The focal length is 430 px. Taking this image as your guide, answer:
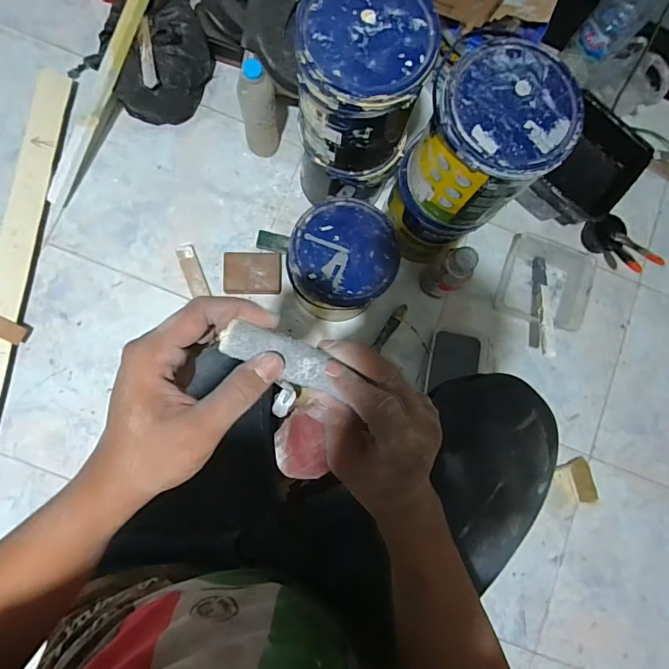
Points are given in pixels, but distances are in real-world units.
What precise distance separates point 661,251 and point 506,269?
410mm

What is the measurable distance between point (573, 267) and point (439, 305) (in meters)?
0.319

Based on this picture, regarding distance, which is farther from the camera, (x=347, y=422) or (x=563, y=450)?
(x=563, y=450)

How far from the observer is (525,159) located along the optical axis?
1.770 feet

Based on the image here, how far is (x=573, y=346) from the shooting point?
0.908m

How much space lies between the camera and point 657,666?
2.833 ft

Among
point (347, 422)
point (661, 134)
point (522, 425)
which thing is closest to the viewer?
point (347, 422)

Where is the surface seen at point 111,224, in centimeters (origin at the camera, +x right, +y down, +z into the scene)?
(-45.0, -22.1, 87.8)

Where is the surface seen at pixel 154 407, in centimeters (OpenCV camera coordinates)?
(-10.6, 4.3, 25.6)

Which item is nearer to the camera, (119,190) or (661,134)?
(119,190)

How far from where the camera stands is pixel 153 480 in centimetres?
26.1

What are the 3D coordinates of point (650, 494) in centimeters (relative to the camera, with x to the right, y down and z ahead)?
(65.1, 33.0, 89.7)

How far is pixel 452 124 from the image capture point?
53.9cm

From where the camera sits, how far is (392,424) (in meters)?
0.255

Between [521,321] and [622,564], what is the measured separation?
523 millimetres

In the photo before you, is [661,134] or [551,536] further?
[661,134]

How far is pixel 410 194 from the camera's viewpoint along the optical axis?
0.737 m

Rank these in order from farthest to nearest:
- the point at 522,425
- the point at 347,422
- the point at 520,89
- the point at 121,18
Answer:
the point at 121,18 → the point at 520,89 → the point at 522,425 → the point at 347,422

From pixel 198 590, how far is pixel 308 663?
112 millimetres

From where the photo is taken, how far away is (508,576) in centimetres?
85.2

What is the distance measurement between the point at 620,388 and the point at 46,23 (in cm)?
144.6

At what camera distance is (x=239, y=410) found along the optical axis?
26.1cm

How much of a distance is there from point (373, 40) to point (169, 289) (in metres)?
0.569
